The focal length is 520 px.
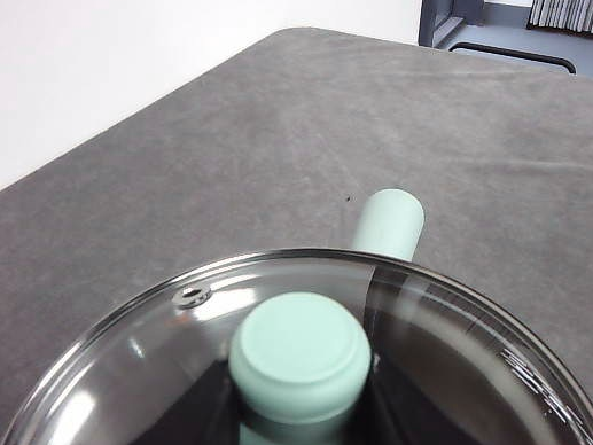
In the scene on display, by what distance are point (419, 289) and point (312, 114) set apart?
0.426m

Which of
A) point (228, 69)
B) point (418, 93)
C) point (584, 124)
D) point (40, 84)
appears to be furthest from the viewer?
point (228, 69)

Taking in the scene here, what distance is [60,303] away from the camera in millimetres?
375

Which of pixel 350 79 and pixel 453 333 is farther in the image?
pixel 350 79

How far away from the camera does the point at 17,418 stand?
0.495ft

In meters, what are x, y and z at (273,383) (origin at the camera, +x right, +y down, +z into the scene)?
(-0.005, 0.032, 0.104)

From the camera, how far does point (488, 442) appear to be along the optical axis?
0.533 ft

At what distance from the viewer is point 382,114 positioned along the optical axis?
0.586 m

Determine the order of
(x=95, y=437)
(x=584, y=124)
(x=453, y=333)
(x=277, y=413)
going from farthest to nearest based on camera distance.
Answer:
(x=584, y=124) → (x=453, y=333) → (x=95, y=437) → (x=277, y=413)

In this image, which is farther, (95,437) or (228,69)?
(228,69)

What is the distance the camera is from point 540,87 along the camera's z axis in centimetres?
62.6

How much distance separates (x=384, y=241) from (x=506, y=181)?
11.38 inches

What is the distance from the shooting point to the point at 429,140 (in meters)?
0.539

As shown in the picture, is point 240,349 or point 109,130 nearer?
point 240,349

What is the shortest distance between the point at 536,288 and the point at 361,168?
19.6 cm

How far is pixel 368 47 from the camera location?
0.735 meters

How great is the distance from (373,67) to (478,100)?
148 millimetres

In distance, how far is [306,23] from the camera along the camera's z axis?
0.856 metres

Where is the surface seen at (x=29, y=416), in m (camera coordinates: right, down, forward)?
(-0.078, 0.057, 0.152)

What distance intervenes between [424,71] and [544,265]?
35.7 cm

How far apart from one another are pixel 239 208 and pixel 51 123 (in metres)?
0.213

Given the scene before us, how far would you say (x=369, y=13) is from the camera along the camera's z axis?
104.7cm

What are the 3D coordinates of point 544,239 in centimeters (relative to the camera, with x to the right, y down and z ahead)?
(19.8, 1.3, 41.6)
